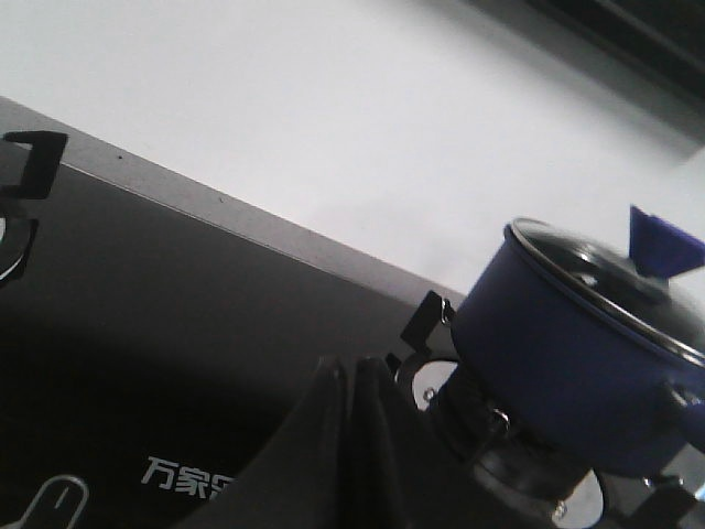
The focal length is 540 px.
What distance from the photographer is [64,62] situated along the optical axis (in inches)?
19.76

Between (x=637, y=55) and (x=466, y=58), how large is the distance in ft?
0.49

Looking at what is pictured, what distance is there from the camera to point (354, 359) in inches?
16.43

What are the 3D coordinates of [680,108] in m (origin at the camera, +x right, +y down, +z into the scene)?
(0.343, -0.140, 0.575)

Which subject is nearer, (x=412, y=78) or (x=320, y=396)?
(x=320, y=396)

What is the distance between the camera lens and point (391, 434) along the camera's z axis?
0.262ft

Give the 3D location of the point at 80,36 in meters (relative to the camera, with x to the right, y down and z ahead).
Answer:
(-0.245, -0.185, 0.494)

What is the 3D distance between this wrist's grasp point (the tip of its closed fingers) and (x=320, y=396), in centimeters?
2.6

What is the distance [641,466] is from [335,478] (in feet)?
0.97

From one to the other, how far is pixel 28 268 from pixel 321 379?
0.30 metres

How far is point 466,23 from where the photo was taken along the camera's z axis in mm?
517

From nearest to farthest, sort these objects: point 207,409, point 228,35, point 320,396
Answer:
point 320,396
point 207,409
point 228,35

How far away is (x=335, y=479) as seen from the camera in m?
0.07

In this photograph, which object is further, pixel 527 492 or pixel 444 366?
pixel 444 366

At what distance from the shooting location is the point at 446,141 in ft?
1.86

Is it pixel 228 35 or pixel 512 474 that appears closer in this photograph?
pixel 512 474

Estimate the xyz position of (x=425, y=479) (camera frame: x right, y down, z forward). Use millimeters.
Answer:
(9, 30, 69)

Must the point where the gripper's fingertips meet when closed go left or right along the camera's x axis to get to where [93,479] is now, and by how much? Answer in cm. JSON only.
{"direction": "left", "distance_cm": 11.2}

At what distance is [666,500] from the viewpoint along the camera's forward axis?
335 millimetres

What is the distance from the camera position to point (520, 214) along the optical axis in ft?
2.01

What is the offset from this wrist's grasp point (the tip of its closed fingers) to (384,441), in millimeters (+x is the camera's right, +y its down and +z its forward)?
(5, -5, -38)

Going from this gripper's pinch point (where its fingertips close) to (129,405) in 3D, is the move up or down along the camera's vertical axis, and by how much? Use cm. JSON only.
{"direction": "down", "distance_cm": 5.0}

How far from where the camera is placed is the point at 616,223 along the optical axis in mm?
628

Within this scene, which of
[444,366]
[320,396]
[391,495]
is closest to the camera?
[391,495]

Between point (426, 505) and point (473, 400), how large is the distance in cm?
32.0

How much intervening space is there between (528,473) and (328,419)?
301mm

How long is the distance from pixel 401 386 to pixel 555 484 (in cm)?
11.4
